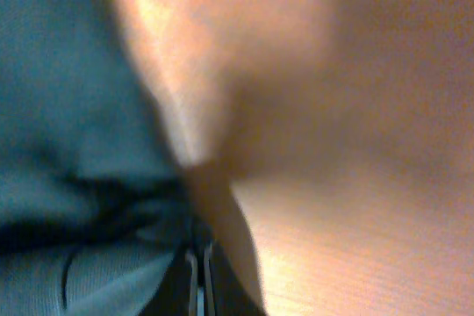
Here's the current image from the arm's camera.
Input: how far from the dark cloth at (25, 114) are the gripper tips right now
No need to be exact.
Output: 4 inches.
